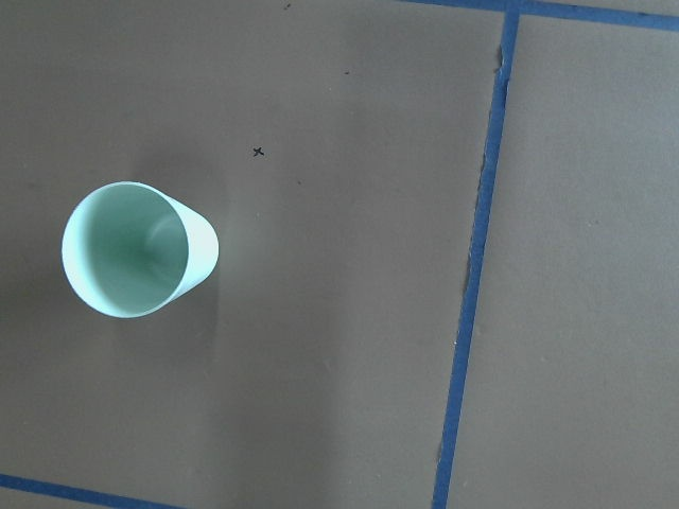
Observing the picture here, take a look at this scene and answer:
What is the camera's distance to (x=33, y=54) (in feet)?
1.194

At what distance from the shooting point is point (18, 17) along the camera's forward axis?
364 mm

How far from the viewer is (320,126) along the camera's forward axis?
351 mm

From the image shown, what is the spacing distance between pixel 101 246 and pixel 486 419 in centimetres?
28.5

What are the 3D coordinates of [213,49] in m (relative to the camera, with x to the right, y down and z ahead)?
(-0.092, -0.147, 0.355)

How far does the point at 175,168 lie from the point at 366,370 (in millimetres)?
202

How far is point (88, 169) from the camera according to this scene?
0.363 metres

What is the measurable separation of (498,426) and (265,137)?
26.5cm

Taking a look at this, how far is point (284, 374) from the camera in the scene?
0.356m

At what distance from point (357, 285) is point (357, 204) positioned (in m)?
0.059

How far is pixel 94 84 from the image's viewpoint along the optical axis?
0.361 metres

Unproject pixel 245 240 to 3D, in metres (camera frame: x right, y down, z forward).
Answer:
(-0.069, -0.009, 0.356)

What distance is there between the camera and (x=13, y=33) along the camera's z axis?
0.365 m

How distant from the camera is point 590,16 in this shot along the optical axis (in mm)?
338

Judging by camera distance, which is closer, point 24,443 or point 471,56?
point 471,56

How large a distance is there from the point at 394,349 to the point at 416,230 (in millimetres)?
86

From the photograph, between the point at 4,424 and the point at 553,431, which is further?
the point at 4,424

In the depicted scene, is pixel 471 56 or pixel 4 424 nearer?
pixel 471 56

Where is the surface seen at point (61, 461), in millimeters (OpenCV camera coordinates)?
(-211, 158, 368)

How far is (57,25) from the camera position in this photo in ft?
1.189

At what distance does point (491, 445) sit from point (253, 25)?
0.345 m
